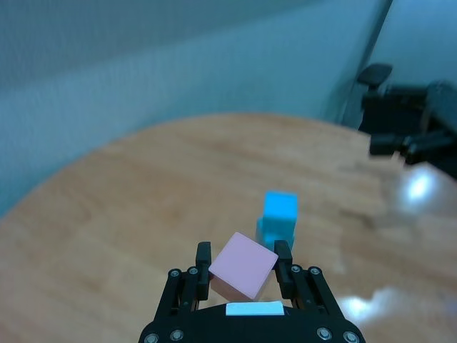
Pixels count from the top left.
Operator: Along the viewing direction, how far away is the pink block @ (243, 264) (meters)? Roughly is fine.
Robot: 0.16m.
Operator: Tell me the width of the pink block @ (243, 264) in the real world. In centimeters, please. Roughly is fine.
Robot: 3cm.
